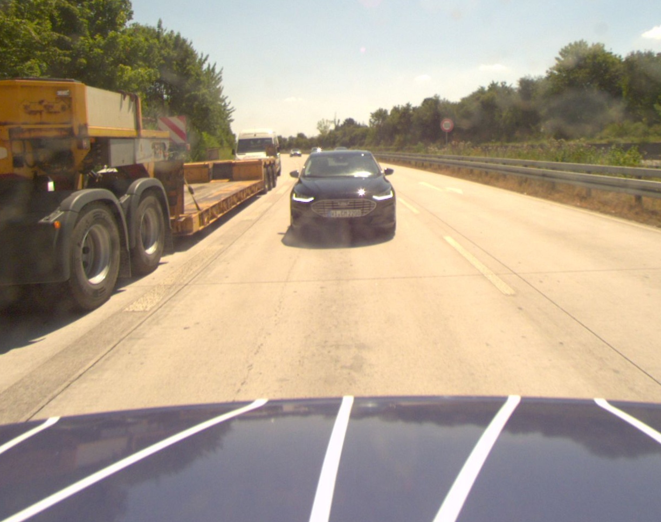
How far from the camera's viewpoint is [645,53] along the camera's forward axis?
33.7 meters

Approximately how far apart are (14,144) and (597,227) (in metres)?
8.91

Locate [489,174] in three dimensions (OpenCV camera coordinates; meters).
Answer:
(6.50, -3.51, 19.46)

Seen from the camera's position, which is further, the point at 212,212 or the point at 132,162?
the point at 212,212

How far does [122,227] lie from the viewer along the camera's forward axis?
18.6 feet

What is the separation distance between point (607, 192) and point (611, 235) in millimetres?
2612

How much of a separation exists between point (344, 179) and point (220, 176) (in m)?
8.02

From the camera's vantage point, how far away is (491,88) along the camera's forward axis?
63229 millimetres

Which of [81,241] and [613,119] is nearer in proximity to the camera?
[81,241]

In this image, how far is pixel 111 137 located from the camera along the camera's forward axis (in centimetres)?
535

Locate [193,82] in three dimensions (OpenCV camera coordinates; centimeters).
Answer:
(-1234, -1603, 4223)

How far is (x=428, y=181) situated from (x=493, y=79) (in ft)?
169

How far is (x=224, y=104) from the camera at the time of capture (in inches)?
1934

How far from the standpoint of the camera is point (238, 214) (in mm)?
12663

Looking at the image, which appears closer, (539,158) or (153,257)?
(153,257)

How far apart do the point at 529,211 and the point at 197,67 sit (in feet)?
141

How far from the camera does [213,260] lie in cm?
774

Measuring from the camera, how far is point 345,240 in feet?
28.7

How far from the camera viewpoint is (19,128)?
4.31 m

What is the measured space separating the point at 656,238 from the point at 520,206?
4.19m

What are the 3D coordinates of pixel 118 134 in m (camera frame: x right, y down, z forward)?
(-2.42, -1.46, 5.53)

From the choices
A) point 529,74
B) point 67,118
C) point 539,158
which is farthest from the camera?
point 529,74

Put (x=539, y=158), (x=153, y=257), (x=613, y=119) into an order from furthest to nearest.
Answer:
1. (x=613, y=119)
2. (x=539, y=158)
3. (x=153, y=257)
